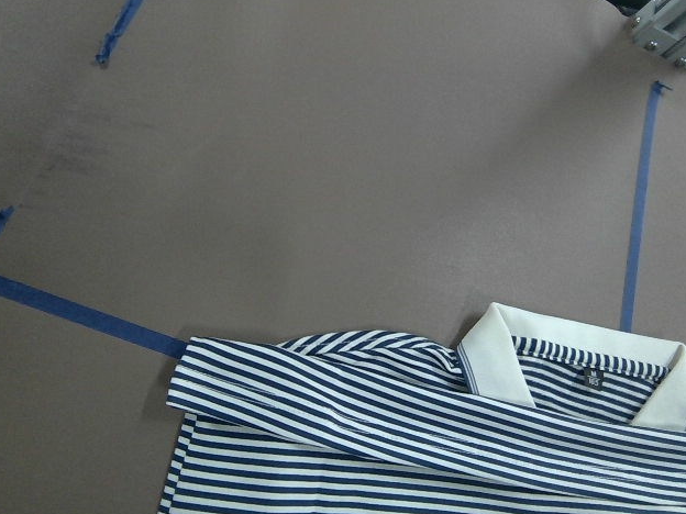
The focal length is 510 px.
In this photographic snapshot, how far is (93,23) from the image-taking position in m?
0.329

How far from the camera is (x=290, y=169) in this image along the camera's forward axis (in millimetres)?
334

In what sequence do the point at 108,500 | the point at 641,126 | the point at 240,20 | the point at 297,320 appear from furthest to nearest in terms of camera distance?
the point at 641,126, the point at 240,20, the point at 297,320, the point at 108,500

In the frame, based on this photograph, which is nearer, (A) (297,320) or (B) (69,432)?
(B) (69,432)

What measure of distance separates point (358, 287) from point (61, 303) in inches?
6.69

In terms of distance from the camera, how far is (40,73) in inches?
12.23

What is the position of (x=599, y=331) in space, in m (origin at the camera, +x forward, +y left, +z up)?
(0.349, -0.176, -0.051)

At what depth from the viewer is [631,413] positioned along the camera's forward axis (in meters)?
0.341

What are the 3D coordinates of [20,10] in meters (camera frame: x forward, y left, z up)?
(0.319, 0.203, 0.156)

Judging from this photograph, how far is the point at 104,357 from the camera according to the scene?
0.274 m

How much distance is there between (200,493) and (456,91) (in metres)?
0.320

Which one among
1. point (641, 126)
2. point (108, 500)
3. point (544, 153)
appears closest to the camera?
point (108, 500)

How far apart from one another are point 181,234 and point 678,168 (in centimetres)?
39.6

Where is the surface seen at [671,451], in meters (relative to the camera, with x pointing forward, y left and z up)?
(0.333, -0.215, -0.128)

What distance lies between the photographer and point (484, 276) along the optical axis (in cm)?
34.7

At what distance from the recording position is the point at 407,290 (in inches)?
12.99

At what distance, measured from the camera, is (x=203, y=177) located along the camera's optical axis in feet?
1.041

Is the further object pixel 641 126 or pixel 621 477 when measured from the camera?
pixel 641 126

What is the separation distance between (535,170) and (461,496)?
235mm

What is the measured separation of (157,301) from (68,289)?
47 millimetres

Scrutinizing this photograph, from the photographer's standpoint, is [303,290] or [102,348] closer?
[102,348]

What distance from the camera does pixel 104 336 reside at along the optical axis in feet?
0.910

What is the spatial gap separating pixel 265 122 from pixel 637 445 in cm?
32.1
